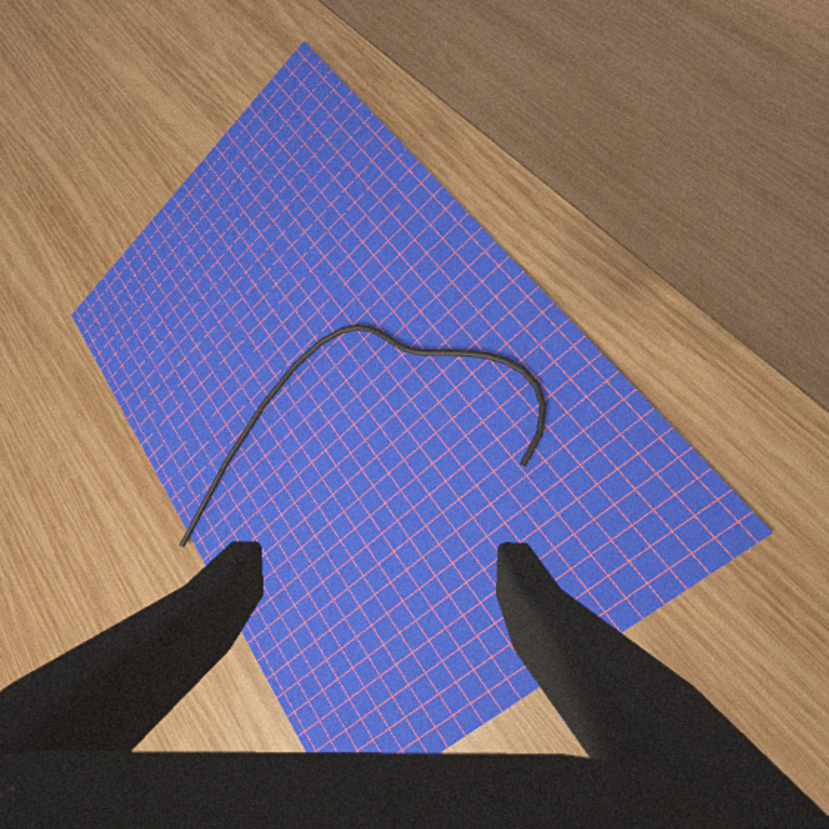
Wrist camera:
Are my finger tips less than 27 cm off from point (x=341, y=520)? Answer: Yep.
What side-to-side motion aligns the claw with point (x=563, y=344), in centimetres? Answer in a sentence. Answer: To be in line with point (x=563, y=344), the fingertips should slide 9.7 cm right.
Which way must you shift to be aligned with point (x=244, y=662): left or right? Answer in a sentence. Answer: With respect to the fingers, point (x=244, y=662) is located on the left.
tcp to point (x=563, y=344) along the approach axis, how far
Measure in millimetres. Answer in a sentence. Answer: Moving straight along its axis, the tool tip reaches the level of point (x=563, y=344) after 156 mm.
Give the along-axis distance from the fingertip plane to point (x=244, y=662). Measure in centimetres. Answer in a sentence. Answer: To be level with point (x=244, y=662), the gripper must still advance 18.3 cm.
